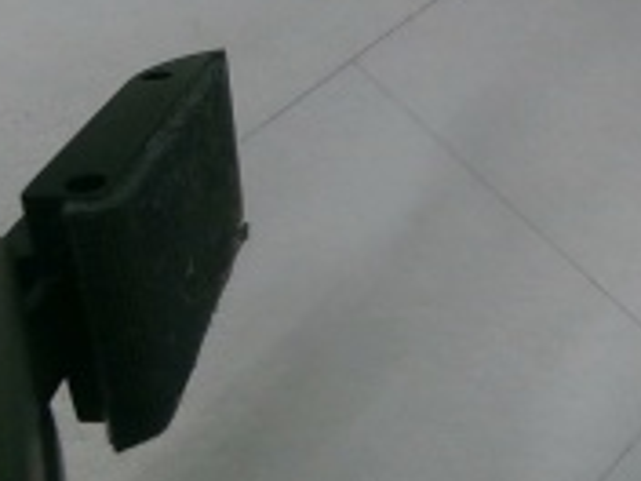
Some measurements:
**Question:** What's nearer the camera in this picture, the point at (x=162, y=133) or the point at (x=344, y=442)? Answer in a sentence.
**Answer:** Comparing the point at (x=162, y=133) and the point at (x=344, y=442), the smaller distance from the camera belongs to the point at (x=162, y=133).

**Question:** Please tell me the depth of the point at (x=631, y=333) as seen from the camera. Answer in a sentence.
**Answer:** Measured from the camera, the point at (x=631, y=333) is 0.14 m away.

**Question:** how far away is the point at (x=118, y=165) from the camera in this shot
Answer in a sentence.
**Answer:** The distance between the lens and the point at (x=118, y=165) is 0.08 m.

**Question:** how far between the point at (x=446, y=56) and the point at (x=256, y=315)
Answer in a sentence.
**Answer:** distance from the point at (x=446, y=56) to the point at (x=256, y=315) is roughly 0.07 m

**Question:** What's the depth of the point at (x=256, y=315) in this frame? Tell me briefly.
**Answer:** The point at (x=256, y=315) sits 0.15 m from the camera.

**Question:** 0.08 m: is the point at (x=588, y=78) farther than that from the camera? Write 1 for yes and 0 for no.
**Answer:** 1

